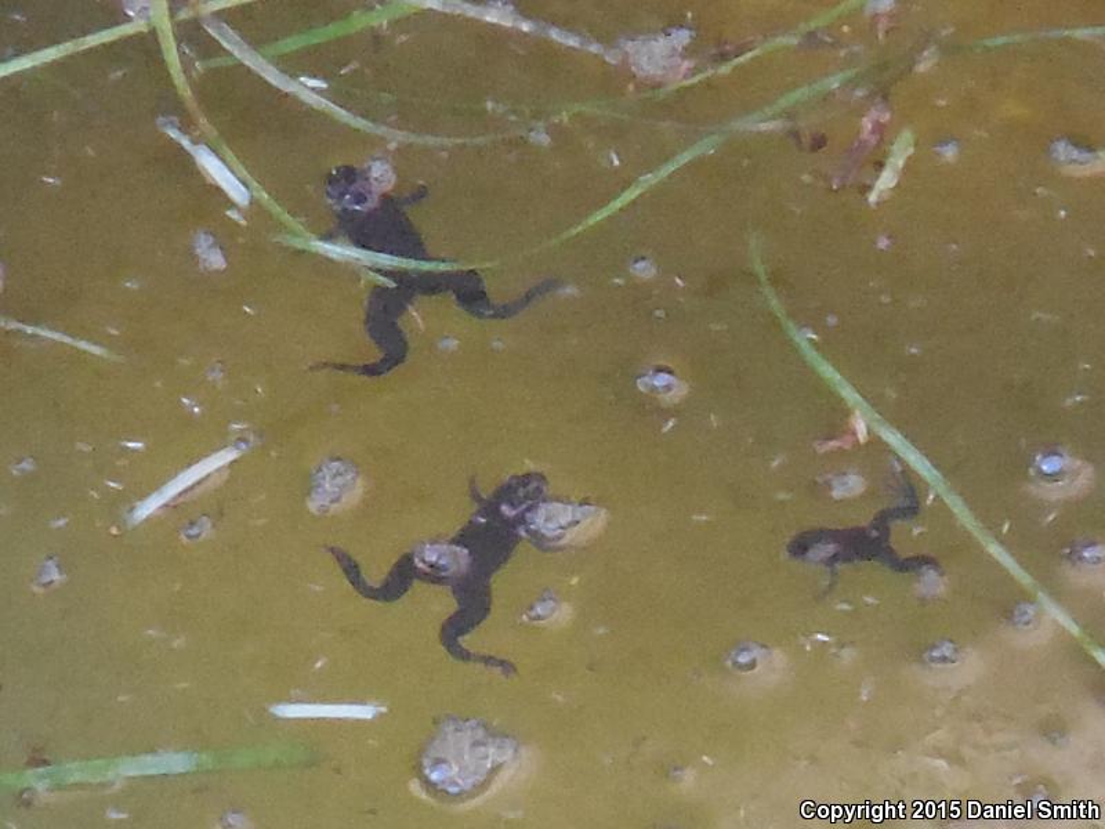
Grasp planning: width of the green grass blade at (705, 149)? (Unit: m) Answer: Probably around 0.003 m.
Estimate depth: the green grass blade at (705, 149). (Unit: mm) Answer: Estimated at 345 mm.
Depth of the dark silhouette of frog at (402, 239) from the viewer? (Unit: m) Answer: I'd say 0.345 m.
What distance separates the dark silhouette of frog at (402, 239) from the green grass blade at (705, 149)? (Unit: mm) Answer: I'd say 65 mm.
